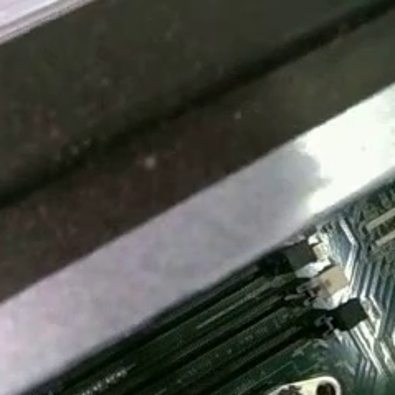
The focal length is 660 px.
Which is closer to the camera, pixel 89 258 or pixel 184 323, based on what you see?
pixel 89 258

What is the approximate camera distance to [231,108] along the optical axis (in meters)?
0.04

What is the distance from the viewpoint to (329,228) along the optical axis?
0.20 m

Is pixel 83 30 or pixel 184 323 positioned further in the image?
pixel 184 323

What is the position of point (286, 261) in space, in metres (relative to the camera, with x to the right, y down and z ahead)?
(0.024, 0.018, 0.179)

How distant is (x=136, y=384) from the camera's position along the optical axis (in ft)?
0.59

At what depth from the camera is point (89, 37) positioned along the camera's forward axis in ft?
0.12

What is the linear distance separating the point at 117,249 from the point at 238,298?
15.2cm

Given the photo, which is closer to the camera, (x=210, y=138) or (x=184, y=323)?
(x=210, y=138)

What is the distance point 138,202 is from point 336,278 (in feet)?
0.48

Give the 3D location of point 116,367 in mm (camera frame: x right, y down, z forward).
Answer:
(-22, 47, 179)

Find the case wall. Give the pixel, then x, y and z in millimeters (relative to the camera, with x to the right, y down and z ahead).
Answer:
(156, 114), at (-2, -5, 39)

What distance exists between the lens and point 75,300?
0.123 ft

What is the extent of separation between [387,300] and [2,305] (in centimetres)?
17.6

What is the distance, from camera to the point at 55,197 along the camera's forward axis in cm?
3.8

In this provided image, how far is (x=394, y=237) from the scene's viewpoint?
20.0cm

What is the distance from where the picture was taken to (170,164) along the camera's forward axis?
39mm
